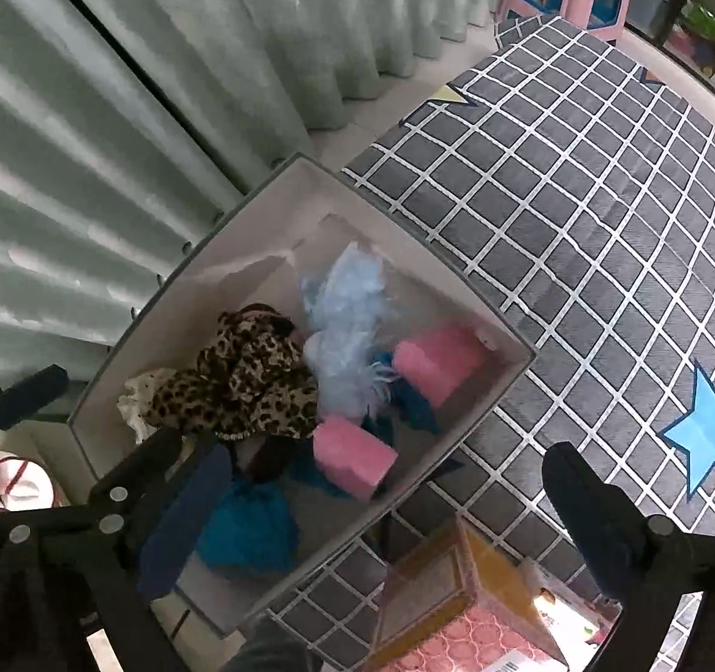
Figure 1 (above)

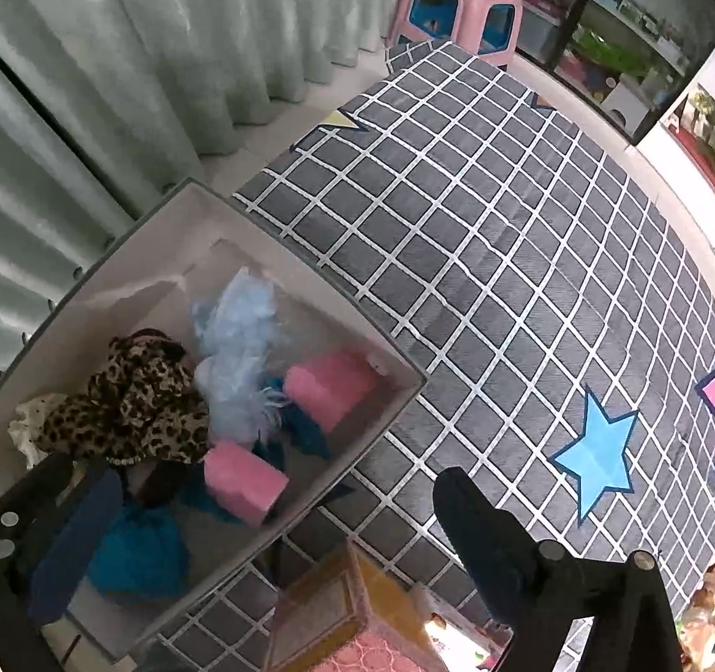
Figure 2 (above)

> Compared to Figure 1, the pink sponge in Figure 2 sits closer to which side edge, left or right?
left
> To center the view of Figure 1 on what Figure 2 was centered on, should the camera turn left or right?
right
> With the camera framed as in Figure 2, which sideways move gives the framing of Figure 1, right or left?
left
